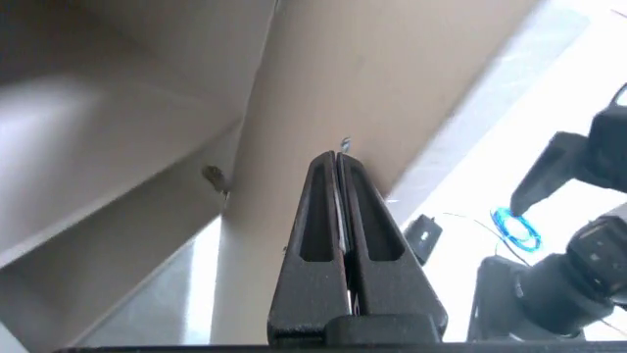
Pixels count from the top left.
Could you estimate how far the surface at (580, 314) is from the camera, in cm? 34 cm.
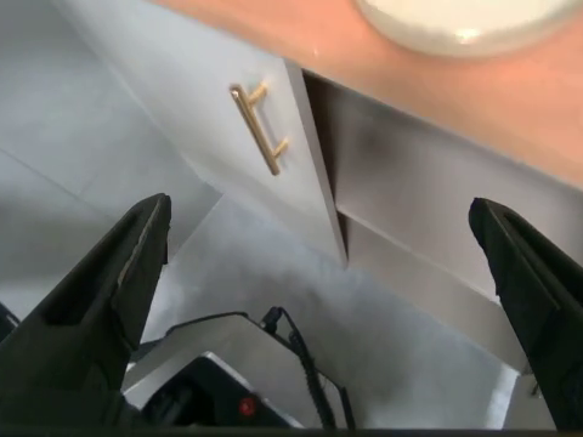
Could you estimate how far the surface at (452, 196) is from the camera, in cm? 52 cm.
